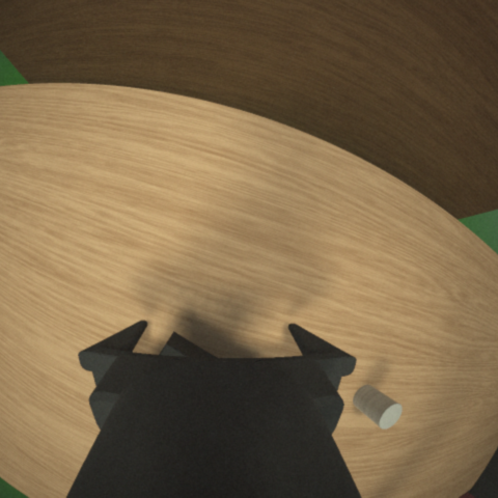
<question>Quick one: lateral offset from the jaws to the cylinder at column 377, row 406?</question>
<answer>Right 4.7in</answer>
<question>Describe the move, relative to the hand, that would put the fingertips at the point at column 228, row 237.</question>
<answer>Right 0.3in, up 2.2in, forward 0.9in</answer>
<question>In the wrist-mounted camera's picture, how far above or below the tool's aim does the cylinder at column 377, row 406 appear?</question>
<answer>Down 2.5in</answer>
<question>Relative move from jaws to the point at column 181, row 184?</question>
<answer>Left 1.0in, up 3.7in, forward 1.2in</answer>
